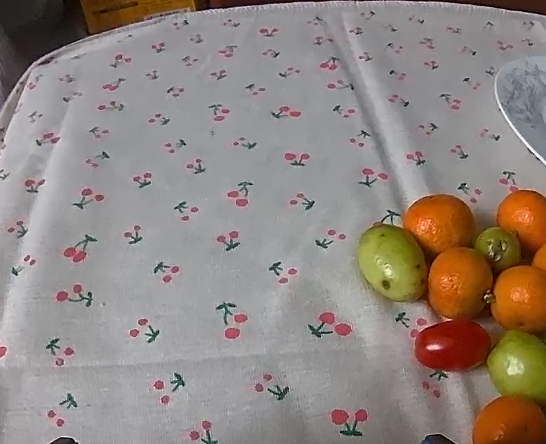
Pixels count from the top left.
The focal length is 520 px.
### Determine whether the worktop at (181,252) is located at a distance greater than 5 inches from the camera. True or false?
True.

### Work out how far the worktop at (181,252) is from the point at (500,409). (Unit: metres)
It comes to 0.160 metres.

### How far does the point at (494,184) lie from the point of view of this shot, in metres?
0.281 metres.

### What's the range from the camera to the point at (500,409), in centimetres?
Estimated at 16.7 centimetres.

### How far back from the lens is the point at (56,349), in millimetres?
About 212 millimetres.

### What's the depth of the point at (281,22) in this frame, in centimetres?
Close to 41.1 centimetres.

